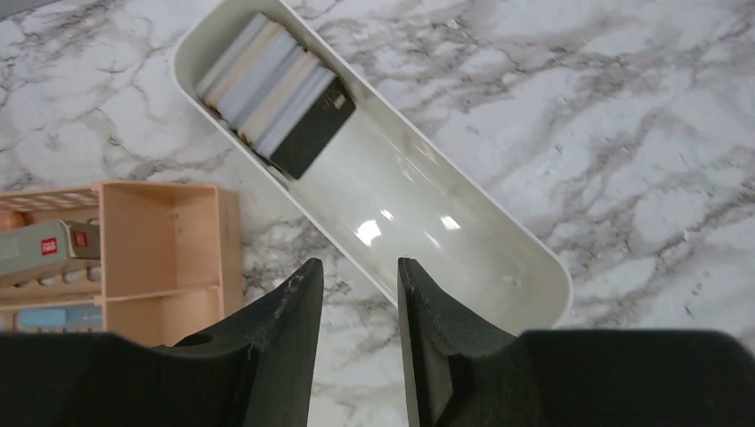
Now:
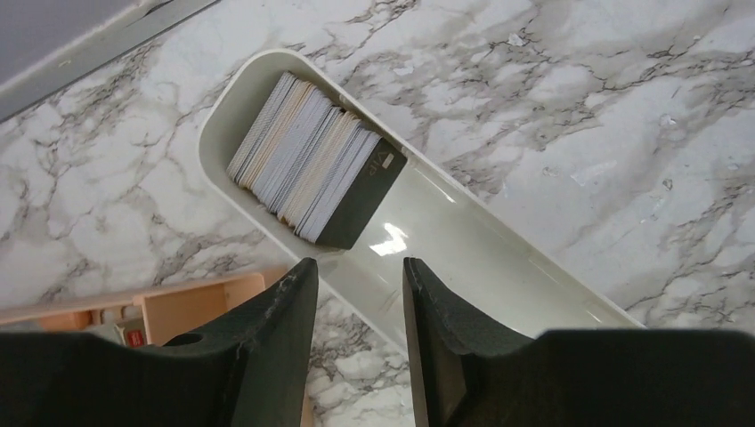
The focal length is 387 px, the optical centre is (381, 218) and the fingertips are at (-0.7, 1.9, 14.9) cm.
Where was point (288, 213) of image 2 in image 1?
[248, 131]
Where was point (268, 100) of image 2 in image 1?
[241, 34]
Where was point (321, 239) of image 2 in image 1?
[274, 158]
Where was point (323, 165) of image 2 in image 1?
[284, 93]
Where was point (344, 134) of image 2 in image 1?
[305, 69]
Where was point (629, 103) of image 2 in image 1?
[534, 84]
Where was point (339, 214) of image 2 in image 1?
[293, 139]
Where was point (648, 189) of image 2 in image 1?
[544, 151]
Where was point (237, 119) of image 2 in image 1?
[209, 47]
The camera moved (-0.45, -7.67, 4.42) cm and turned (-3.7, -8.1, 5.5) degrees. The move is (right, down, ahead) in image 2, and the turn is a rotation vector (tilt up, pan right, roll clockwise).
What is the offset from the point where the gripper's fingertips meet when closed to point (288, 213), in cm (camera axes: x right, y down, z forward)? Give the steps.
Match in image 1: (248, 131)
Lens distortion: small
With the camera's turn undone = (248, 131) rotated by (3.7, 8.1, -5.5) degrees = (297, 119)
Disparity in y = 119 - 213 = -94 px
Pixels from centre = 119 - 218 = -99 px
Depth = (focal length * move down - pixels from centre * move ahead) / disparity = (387 * (-7.67) - (-99) * 4.42) / (-94) = (-2968.29 - (-437.58)) / (-94) = -2530.71 / (-94) = 26.9 cm
Right of the camera = (x - centre x) * depth / focal length = (288 - 381) * 26.9 / 387 = -6.5 cm
Down from the camera = (y - centre y) * depth / focal length = (213 - 218) * 26.9 / 387 = -0.3 cm
Offset = (right, down, depth) - fingertips = (-6.5, -0.3, 26.9) - (-0.7, 1.9, 14.9) = (-5.8, -2.2, 12.0) cm
Between the fingers? no
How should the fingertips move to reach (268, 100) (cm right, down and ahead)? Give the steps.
Match in image 1: (241, 34)
Lens distortion: small
With the camera's turn undone = (241, 34) rotated by (3.7, 8.1, -5.5) degrees = (279, 23)
Disparity in y = 23 - 100 = -77 px
Pixels from centre = 23 - 218 = -195 px
Depth = (focal length * move down - pixels from centre * move ahead) / disparity = (387 * (-7.67) - (-195) * 4.42) / (-77) = (-2968.29 - (-861.9)) / (-77) = -2106.39 / (-77) = 27.4 cm
Right of the camera = (x - centre x) * depth / focal length = (268 - 381) * 27.4 / 387 = -8.0 cm
Down from the camera = (y - centre y) * depth / focal length = (100 - 218) * 27.4 / 387 = -8.4 cm
Offset = (right, down, depth) - fingertips = (-8.0, -8.4, 27.4) - (-0.7, 1.9, 14.9) = (-7.3, -10.3, 12.5) cm
Between the fingers? no
